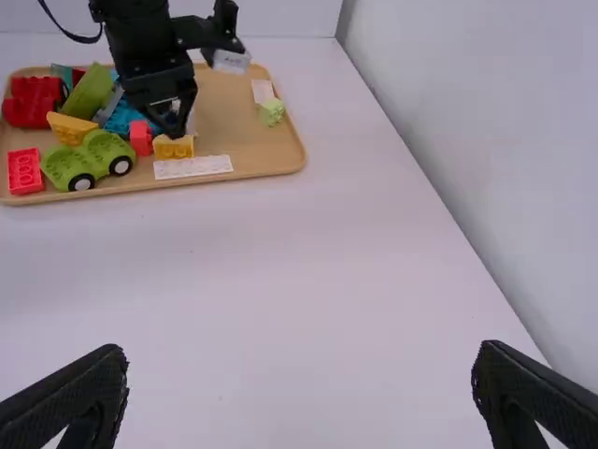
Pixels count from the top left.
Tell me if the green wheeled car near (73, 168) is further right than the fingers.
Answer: No.
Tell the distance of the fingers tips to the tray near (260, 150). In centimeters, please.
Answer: About 44.8 centimetres straight-line.
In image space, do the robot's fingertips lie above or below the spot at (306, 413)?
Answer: In the camera image, the robot's fingertips are above the spot at (306, 413).
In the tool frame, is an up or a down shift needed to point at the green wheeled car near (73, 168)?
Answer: It's down.
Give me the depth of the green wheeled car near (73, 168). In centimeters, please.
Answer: Roughly 40.7 centimetres from the viewpoint.
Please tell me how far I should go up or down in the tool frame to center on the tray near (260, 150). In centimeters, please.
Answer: Move the gripper 5.3 centimetres down.
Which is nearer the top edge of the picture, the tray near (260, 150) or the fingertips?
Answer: The tray near (260, 150) is closer to the top edge than the fingertips.
